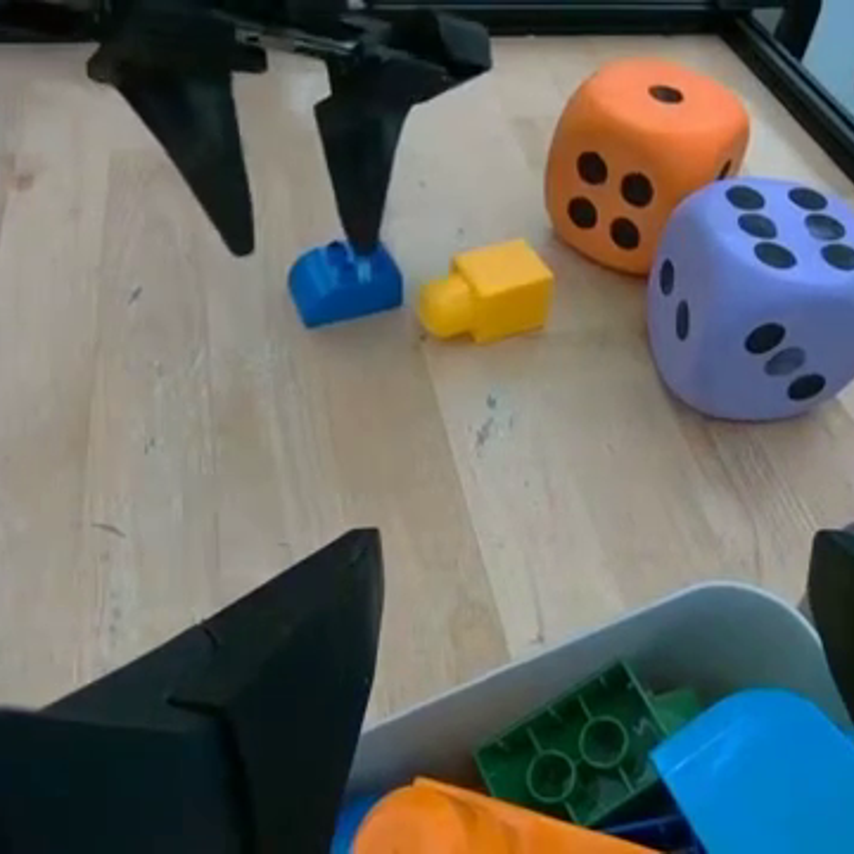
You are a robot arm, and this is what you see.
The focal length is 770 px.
| object width the small blue plastic block at (342, 283) | 3.3cm |
| 3D dist the small blue plastic block at (342, 283) to the lavender dotted die at (765, 340) | 18.1cm |
| length estimate for the small blue plastic block at (342, 283) | 4.7cm |
| the small blue plastic block at (342, 283) observed depth | 33.8cm |
| depth of the lavender dotted die at (765, 340) | 30.0cm |
